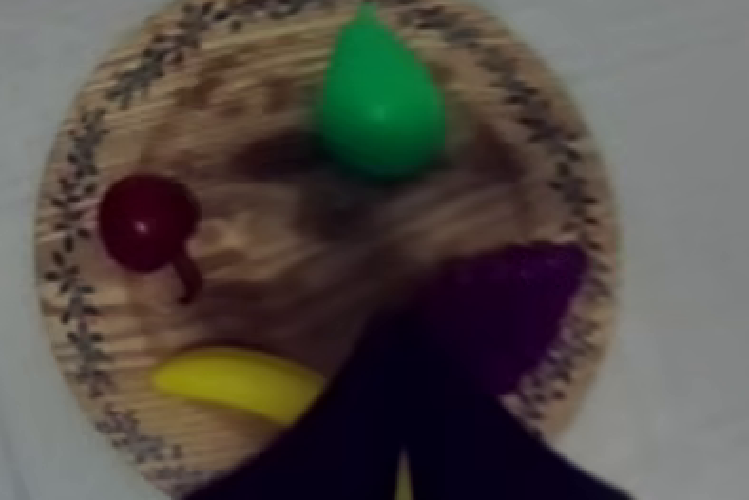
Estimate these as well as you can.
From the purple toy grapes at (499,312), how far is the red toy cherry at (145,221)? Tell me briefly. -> Close to 17.0 cm.
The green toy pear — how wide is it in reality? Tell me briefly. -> Maybe 7.2 cm.
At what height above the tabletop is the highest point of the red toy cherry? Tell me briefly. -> Its top is 4.0 cm up.
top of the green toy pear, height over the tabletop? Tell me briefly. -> It reaches 4.6 cm.
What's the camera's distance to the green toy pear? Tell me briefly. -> 34.7 cm from the camera.
